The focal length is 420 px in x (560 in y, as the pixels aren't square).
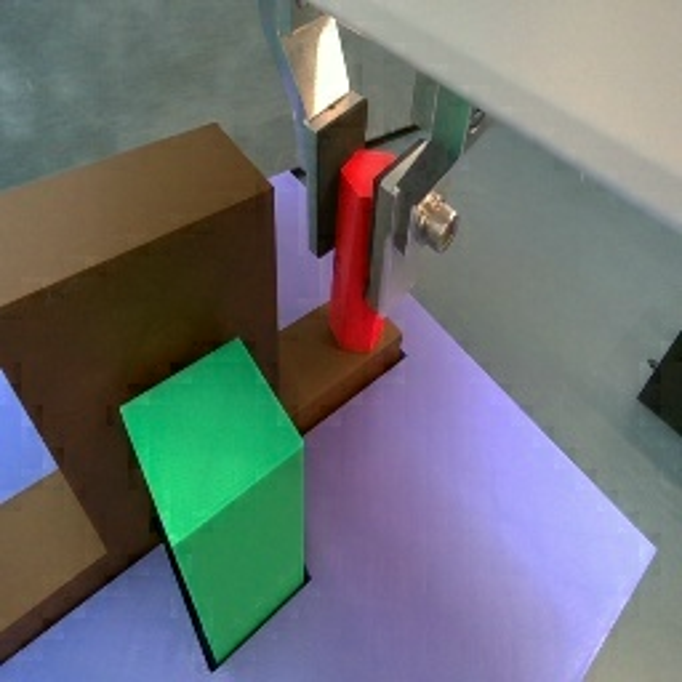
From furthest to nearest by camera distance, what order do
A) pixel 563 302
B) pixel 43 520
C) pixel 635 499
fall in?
pixel 563 302, pixel 635 499, pixel 43 520

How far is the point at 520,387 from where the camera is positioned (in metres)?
0.247

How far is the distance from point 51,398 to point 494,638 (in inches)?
4.93

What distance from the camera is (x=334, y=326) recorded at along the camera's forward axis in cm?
16.8

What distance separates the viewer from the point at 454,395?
6.73 inches

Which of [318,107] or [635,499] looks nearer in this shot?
[318,107]

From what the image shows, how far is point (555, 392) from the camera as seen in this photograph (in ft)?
0.809

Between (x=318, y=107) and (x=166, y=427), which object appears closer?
(x=166, y=427)

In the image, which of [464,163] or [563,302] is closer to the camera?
[563,302]

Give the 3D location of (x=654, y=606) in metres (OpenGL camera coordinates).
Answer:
(0.141, -0.087, -0.182)

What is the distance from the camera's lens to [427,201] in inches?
4.65

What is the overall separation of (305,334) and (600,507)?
0.389 ft

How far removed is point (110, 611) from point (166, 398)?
2.40 inches

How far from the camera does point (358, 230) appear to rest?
138 mm

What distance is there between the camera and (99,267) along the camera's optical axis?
0.267 ft

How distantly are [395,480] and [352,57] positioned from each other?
13.34 inches

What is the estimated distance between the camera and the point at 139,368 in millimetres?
98

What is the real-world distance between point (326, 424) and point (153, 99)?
252 millimetres

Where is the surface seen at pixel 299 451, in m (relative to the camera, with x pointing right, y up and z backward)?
(-0.007, -0.018, -0.091)

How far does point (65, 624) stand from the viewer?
4.64 inches

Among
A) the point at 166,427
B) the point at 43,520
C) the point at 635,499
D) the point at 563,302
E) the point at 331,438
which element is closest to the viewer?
the point at 166,427

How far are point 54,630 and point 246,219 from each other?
103 millimetres

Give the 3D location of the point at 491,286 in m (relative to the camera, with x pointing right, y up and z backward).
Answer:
(0.114, 0.031, -0.298)
